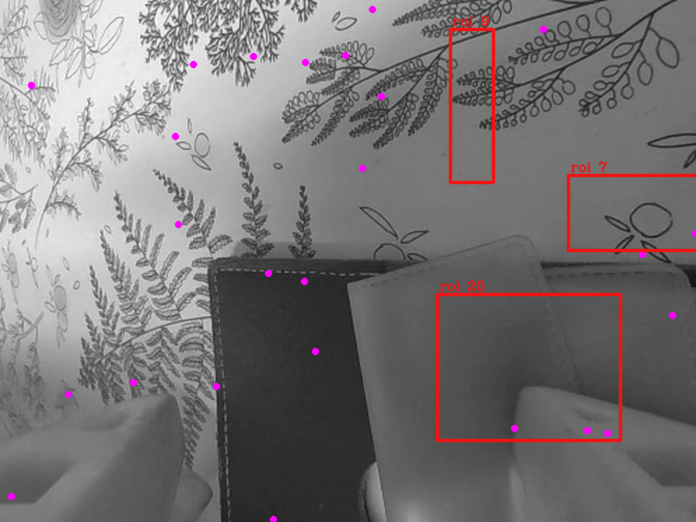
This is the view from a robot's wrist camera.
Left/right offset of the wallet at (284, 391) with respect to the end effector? Left 1.6 cm.
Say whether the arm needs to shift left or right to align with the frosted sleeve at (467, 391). Right.
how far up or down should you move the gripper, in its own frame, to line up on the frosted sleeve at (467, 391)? Up 0.1 cm.
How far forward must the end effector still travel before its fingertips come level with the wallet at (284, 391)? 3.3 cm.
